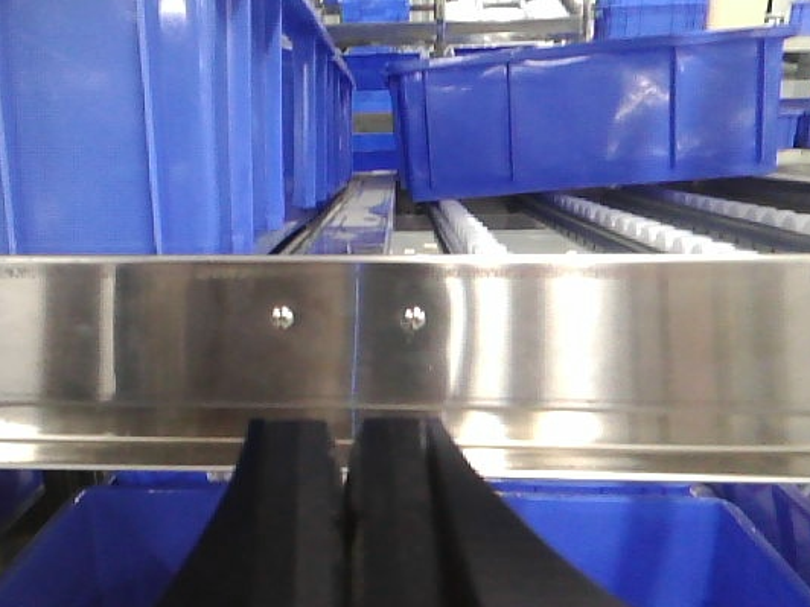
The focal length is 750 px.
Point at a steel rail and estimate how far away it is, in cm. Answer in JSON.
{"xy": [340, 344], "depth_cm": 32.3}
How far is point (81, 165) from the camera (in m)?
0.33
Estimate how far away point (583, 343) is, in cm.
31.8
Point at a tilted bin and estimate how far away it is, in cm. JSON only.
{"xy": [583, 110], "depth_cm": 89.8}
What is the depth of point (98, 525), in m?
0.90
